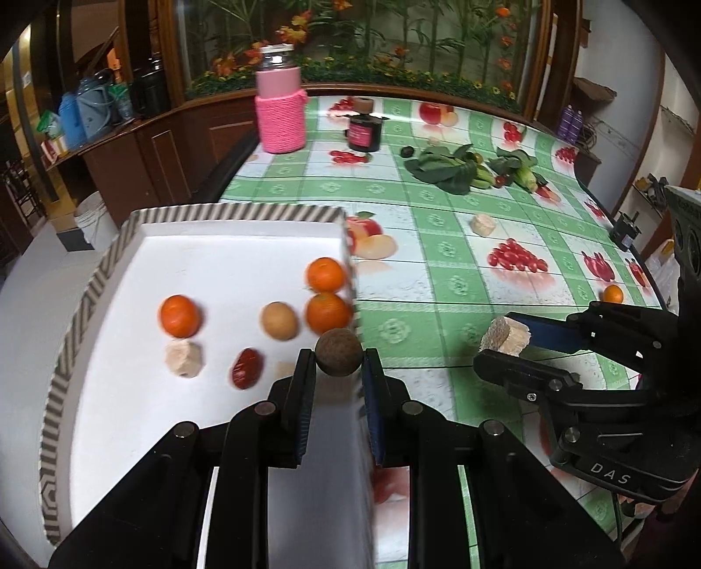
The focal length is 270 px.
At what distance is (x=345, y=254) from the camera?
0.225 m

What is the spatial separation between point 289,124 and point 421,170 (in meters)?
0.213

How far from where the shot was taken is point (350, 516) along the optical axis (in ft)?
0.378

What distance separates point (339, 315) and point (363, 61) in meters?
1.278

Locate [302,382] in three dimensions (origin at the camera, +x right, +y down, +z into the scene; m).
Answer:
(-0.013, 0.035, 0.094)

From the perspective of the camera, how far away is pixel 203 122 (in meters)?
0.992

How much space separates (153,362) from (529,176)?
570 millimetres

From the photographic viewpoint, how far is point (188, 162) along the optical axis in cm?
114.6

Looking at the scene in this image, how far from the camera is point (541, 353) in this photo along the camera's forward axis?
18.6 centimetres

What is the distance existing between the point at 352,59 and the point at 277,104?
3.176ft

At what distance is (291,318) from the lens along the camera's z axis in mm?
179

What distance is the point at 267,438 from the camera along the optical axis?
71 millimetres

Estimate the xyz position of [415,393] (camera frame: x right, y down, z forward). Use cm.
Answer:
(5.3, 7.3, 17.1)

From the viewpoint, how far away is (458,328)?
20.6 centimetres

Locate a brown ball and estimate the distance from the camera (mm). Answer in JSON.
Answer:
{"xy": [339, 352], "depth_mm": 113}

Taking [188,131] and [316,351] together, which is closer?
[316,351]

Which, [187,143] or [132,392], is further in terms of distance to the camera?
[187,143]

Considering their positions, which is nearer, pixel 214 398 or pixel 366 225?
pixel 214 398
